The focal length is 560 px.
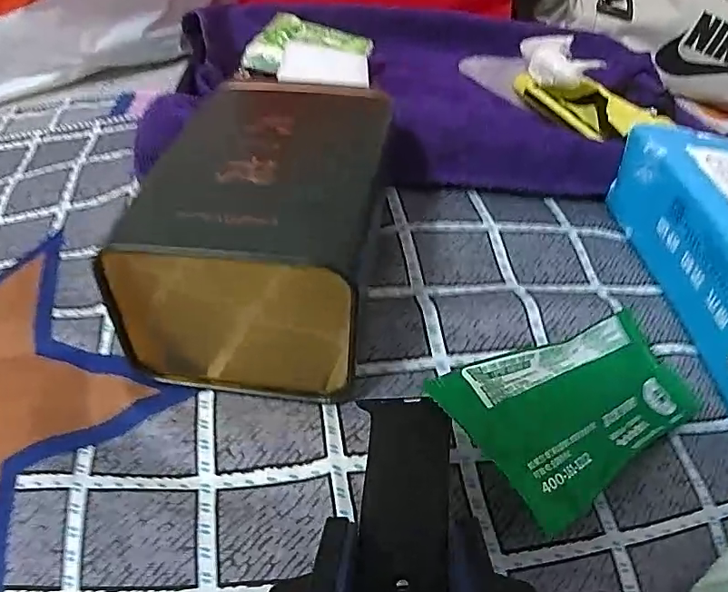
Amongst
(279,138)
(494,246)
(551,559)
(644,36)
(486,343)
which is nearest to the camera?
(551,559)

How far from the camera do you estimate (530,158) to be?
0.271m

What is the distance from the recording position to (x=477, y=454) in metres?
0.177

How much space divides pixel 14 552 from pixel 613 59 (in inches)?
19.58

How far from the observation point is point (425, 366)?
0.662ft

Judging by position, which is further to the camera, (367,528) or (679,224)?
(679,224)

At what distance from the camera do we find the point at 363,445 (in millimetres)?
176

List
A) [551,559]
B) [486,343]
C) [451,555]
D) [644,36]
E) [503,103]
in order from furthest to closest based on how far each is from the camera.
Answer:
[644,36] → [503,103] → [486,343] → [551,559] → [451,555]

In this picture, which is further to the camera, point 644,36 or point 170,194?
point 644,36

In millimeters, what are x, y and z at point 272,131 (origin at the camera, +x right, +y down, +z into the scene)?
(-33, -60, 194)

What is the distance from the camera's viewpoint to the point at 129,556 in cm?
14.2

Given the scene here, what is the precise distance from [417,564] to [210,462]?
0.283 feet

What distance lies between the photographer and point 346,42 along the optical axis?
35.6 centimetres

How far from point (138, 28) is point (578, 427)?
14.99 inches

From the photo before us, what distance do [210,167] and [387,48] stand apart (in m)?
0.282

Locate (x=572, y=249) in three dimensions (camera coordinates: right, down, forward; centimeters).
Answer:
(10.1, -2.5, 25.9)

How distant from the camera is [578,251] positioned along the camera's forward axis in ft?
0.849

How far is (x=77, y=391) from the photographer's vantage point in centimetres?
18.3

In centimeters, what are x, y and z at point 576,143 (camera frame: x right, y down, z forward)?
(10.8, -8.2, 26.9)

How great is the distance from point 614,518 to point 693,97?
1.537ft

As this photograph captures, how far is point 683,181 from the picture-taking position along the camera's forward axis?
0.220 metres

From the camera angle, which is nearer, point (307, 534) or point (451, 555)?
point (451, 555)

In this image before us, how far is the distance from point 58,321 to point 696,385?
0.882ft
